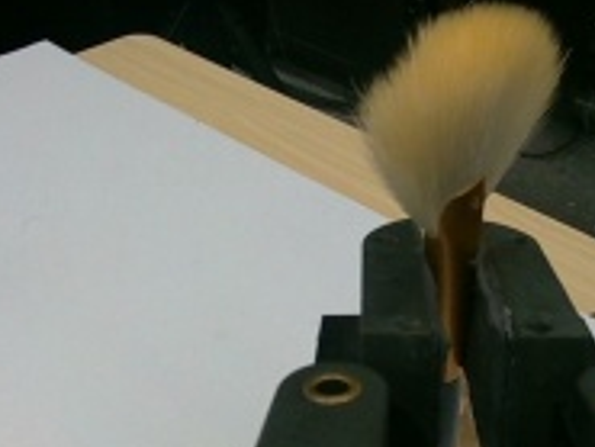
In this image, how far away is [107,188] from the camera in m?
0.49

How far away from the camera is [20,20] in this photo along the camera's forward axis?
1355 millimetres

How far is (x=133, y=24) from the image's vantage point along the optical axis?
62.35 inches

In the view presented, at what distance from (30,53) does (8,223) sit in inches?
9.35

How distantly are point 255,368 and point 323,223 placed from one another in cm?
12.6

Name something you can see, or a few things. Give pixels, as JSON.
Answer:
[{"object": "makeup brush", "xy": [461, 120]}]

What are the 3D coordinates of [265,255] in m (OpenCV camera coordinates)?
(-0.018, 0.020, 0.440)

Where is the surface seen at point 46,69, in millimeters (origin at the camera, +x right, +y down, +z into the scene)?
(-208, -130, 621)

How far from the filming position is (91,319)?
39.9cm

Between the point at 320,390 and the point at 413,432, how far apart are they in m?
0.01

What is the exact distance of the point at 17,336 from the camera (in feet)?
1.29

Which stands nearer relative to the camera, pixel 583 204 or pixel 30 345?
pixel 30 345

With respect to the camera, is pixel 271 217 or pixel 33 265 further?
pixel 271 217

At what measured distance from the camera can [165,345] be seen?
0.38 meters

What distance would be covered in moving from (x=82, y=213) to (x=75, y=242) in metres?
0.03

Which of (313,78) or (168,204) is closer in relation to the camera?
(168,204)

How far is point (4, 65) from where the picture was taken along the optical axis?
624 mm

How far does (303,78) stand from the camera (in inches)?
71.18
